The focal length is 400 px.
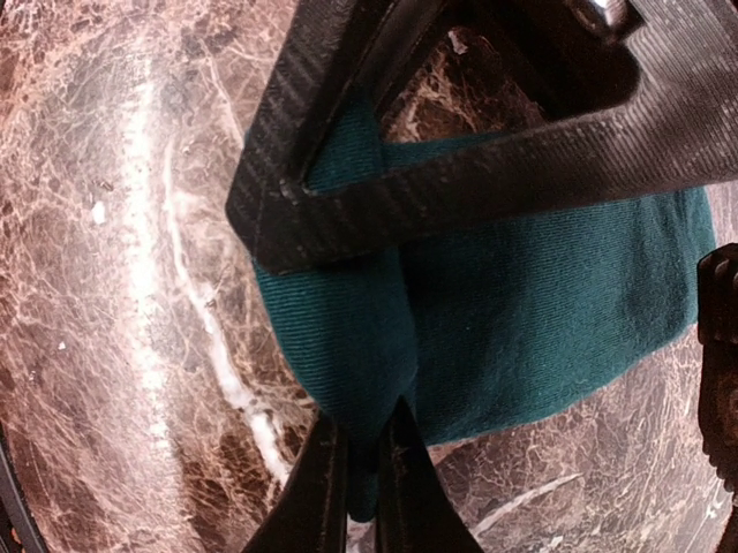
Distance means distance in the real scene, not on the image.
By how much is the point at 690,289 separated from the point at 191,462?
173 mm

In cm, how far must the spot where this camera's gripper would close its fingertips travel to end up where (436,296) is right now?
3.5

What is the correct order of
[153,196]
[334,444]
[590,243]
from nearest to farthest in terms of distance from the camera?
1. [334,444]
2. [153,196]
3. [590,243]

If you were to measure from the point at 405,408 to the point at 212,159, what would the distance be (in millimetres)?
69

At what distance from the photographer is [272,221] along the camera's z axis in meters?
0.064

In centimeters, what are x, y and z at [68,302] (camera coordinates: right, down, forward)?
(-7.0, 0.6, 7.8)

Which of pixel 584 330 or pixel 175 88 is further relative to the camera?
pixel 584 330

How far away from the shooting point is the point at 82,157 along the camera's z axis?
77 millimetres

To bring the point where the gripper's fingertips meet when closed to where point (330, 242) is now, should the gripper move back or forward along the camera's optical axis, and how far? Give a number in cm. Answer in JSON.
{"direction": "back", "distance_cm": 2.0}

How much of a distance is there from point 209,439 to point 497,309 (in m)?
0.081

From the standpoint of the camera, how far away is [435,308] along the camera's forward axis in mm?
95

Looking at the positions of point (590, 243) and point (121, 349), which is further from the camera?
point (590, 243)

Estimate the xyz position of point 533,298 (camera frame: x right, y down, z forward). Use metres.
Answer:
(0.048, 0.006, 0.102)

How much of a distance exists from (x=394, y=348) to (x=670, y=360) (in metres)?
0.135

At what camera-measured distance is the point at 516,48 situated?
6.5cm

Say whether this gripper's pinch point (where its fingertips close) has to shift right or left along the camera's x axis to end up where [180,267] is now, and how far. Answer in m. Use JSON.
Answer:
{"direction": "left", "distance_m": 0.042}

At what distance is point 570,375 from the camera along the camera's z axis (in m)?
0.108

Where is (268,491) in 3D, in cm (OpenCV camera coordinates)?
(-2.3, 5.6, 9.1)

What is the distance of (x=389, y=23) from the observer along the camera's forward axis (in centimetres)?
4.9

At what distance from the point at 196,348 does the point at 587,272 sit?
109 millimetres

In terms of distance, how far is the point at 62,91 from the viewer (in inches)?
2.92

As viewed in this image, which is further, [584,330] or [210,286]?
[584,330]

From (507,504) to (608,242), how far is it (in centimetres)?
9.0

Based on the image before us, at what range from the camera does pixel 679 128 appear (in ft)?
0.098

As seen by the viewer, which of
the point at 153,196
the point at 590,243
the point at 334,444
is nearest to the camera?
the point at 334,444

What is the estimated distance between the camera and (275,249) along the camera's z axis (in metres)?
0.066

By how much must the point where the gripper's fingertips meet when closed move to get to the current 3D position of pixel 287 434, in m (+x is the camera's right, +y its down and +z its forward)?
(-0.018, 0.009, 0.011)
